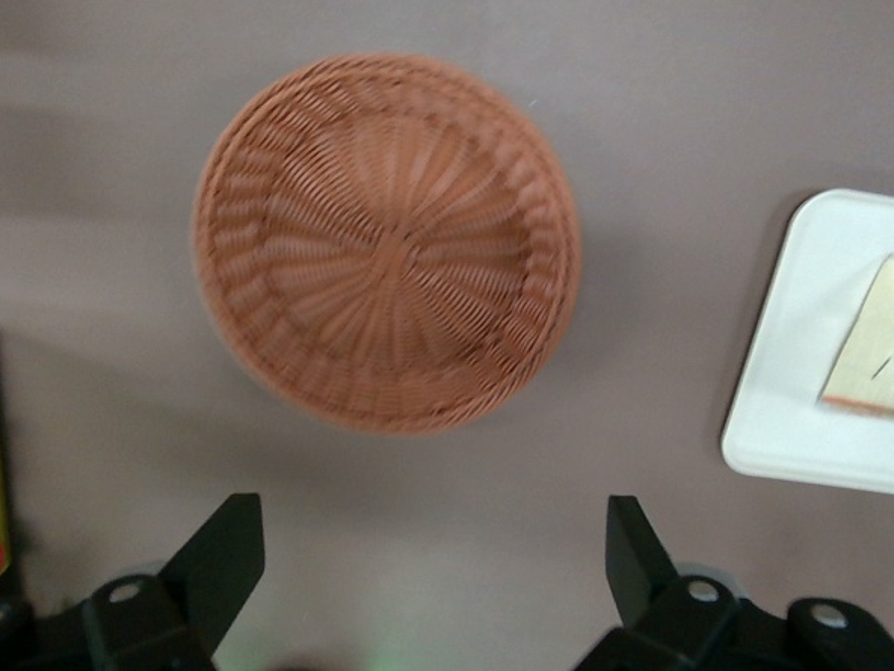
Is the reddish-brown wicker basket at 385,241 to the gripper's left or to its right? Left.
Vertically, in the tool's frame, how far is it from the tool tip's line to the reddish-brown wicker basket at 385,241? No need to be exact. 6 centimetres up.
how far is the reddish-brown wicker basket at 385,241 in front of gripper along the direction its pointing
No need to be exact. 34 centimetres.
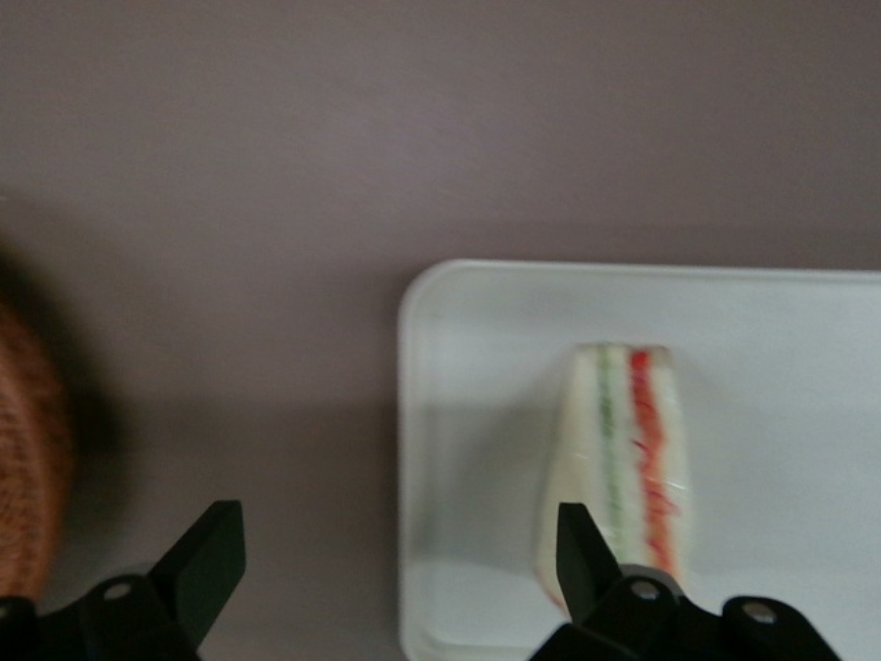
Is the cream tray at 770,317 to the gripper's left or to its right? Right.
Vertically, in the tool's frame, how far is it from the tool tip's line to the cream tray at 770,317? No need to be exact. 4 centimetres up.
how far is the reddish-brown wicker basket at 26,455 in front of gripper along the direction its pointing
No need to be exact. 9 centimetres.
